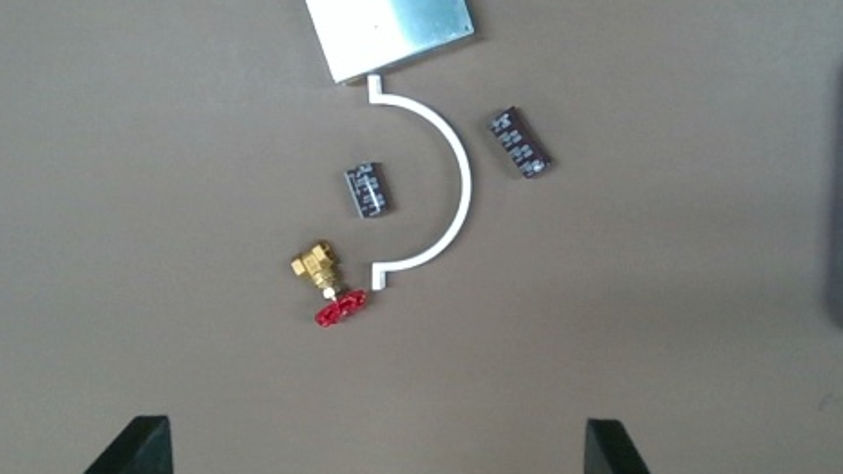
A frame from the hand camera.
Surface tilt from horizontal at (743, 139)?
0°

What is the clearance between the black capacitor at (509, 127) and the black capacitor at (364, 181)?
10.9 cm

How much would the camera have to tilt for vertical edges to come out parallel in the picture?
79°

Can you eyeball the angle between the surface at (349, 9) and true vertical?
88°

